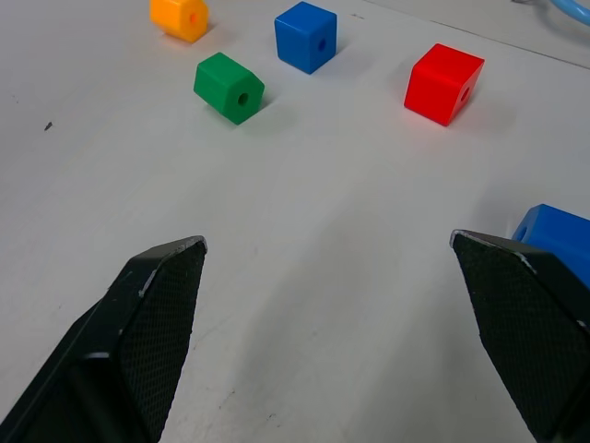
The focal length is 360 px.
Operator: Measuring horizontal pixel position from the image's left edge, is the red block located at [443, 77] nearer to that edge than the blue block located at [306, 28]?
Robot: No
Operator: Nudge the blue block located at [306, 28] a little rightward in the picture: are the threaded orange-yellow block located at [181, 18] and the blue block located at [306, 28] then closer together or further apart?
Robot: Further apart
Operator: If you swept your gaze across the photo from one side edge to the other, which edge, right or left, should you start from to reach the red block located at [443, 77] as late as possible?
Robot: Left
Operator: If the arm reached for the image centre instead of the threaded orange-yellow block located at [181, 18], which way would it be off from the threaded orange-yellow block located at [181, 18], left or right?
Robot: Right
